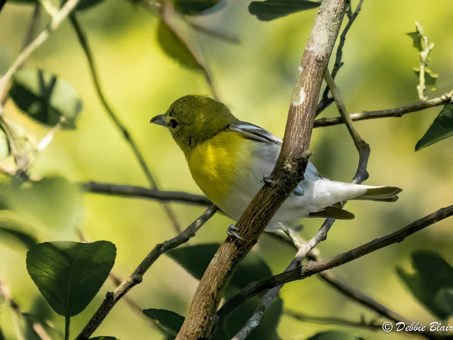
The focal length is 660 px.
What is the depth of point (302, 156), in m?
0.253
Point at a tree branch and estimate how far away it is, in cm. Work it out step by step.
Position in the image: (114, 116)
Endpoints: (69, 16), (178, 232)
Apparent size = sqrt((178 - 69)**2 + (232 - 16)**2) = 242 px
Actual size ~ 14.9 cm
Depth = focal length * actual size / apparent size = 660 * 14.9 / 242 = 40.6 cm
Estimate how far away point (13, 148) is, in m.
0.337
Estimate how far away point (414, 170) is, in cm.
48.1
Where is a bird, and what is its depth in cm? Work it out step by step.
Position in the image: (251, 161)
Endpoints: (153, 118), (392, 201)
Apparent size = sqrt((392 - 153)**2 + (201 - 118)**2) = 253 px
Actual size ~ 13.9 cm
Depth = focal length * actual size / apparent size = 660 * 13.9 / 253 = 36.3 cm
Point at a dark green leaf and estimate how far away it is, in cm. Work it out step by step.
Position in the image: (206, 254)
Endpoints: (166, 252), (271, 274)
Apparent size = sqrt((271 - 166)**2 + (274 - 252)**2) = 107 px
Actual size ~ 5.0 cm
Depth = focal length * actual size / apparent size = 660 * 5.0 / 107 = 30.8 cm
